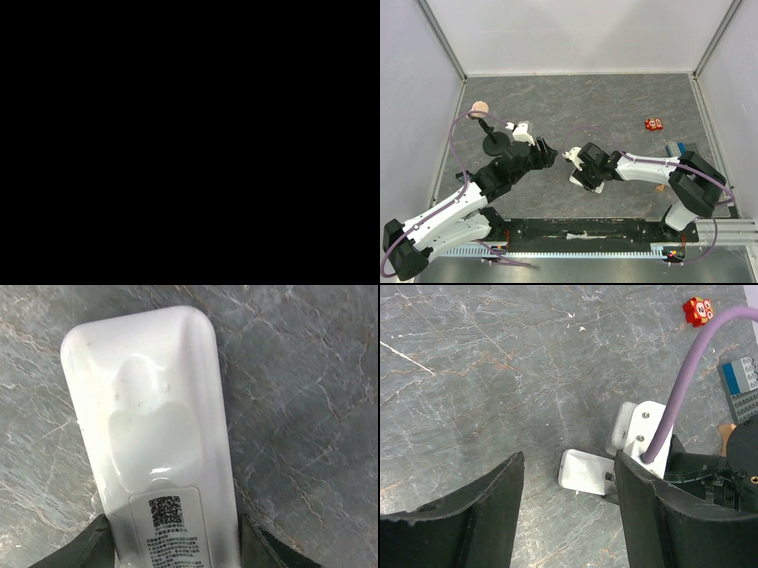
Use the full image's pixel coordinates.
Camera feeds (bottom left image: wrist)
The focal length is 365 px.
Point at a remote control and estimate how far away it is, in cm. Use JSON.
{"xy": [151, 419], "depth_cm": 11.4}
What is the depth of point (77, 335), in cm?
10.8
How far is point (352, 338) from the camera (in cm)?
12.3
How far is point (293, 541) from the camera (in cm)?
15.6
